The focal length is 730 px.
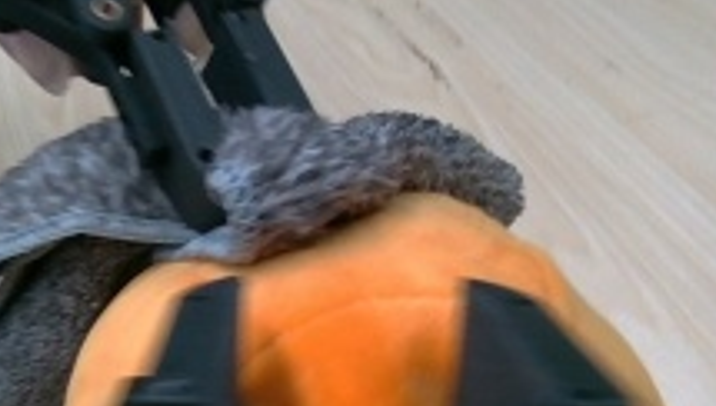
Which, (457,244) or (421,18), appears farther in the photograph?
(421,18)

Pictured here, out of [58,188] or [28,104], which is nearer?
[58,188]

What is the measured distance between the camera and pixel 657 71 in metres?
0.38

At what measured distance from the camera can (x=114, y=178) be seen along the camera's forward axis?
0.495ft

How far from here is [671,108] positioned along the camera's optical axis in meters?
0.36

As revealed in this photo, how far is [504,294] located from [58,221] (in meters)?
0.10

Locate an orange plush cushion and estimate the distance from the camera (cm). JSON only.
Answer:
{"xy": [358, 384], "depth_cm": 12.0}

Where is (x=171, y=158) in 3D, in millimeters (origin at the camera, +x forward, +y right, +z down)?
(142, -37, -9)

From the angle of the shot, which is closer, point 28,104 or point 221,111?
point 221,111

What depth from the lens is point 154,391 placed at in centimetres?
7.1

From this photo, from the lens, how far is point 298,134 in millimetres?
138

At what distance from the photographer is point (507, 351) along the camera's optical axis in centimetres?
8.5

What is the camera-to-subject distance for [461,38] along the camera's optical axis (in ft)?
1.38

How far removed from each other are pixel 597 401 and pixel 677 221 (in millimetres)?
247

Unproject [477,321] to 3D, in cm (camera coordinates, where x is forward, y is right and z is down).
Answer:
(9.4, 1.5, 1.5)

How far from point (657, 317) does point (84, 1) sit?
0.21m

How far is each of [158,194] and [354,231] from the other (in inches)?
1.75

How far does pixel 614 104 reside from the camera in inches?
14.29
